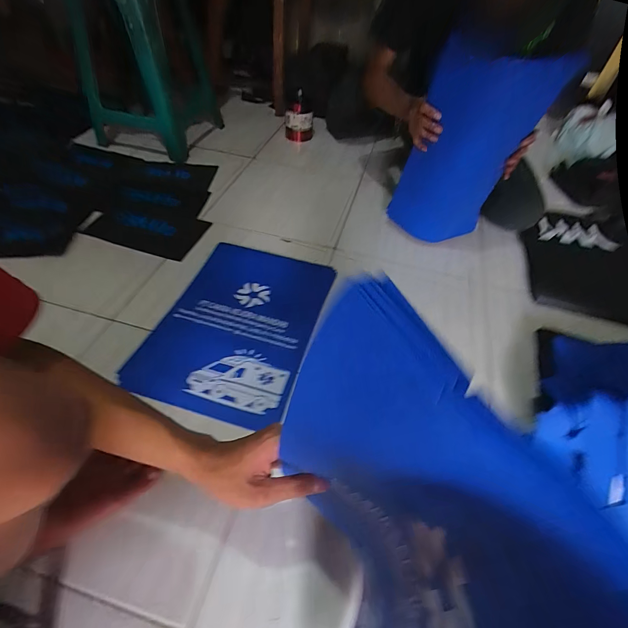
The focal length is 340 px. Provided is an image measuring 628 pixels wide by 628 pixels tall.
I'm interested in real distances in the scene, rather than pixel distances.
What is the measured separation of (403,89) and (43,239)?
122.6 centimetres

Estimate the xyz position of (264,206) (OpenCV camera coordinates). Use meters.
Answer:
(-0.158, -0.342, 1.090)

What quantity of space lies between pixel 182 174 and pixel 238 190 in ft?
0.761

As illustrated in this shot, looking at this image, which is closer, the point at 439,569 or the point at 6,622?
the point at 439,569

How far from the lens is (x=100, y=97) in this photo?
4.057 ft

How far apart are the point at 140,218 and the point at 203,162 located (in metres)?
0.406

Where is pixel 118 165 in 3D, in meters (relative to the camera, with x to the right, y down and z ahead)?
(-0.702, -0.534, 1.227)

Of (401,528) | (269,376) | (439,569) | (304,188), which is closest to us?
(439,569)

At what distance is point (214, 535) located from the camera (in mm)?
496

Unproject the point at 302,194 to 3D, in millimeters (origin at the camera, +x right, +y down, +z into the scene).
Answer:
(-38, -404, 1154)

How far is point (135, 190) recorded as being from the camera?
3.529 ft

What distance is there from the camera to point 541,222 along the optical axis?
102.1cm

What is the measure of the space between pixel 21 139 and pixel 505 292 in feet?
5.149

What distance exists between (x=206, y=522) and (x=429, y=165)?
874mm

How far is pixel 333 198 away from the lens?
1.178 m

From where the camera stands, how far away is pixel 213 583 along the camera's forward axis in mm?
466

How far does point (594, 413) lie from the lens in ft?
1.742

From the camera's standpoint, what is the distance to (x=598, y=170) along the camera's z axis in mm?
1255

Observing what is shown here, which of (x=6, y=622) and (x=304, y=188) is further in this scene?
(x=304, y=188)

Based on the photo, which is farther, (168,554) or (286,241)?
(286,241)

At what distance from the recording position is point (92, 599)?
44.0 cm

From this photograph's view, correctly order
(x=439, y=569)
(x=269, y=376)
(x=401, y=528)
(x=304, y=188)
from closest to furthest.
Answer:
(x=439, y=569)
(x=401, y=528)
(x=269, y=376)
(x=304, y=188)

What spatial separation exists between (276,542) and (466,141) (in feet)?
2.837
